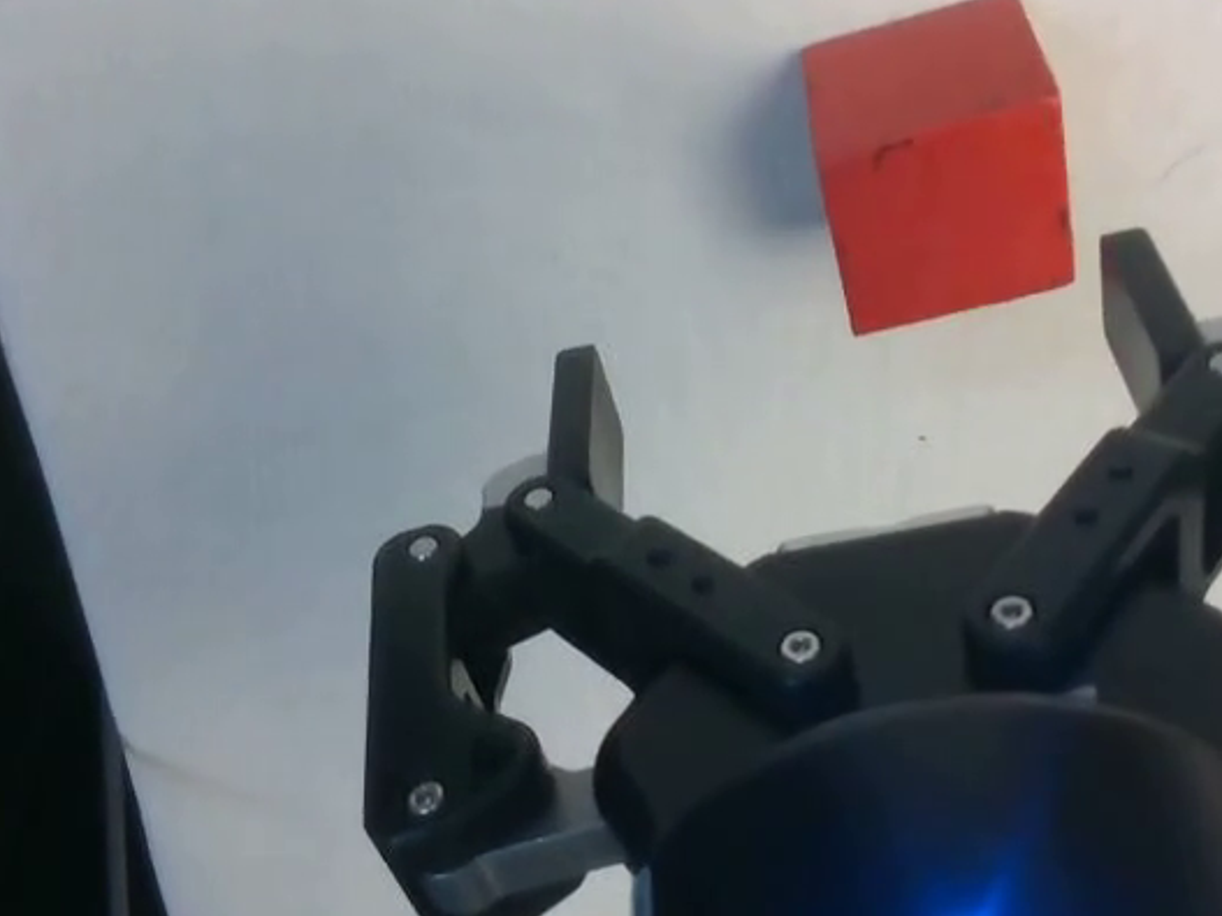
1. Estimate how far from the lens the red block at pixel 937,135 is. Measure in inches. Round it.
Estimated at 11 inches.
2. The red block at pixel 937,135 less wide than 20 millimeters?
Nope
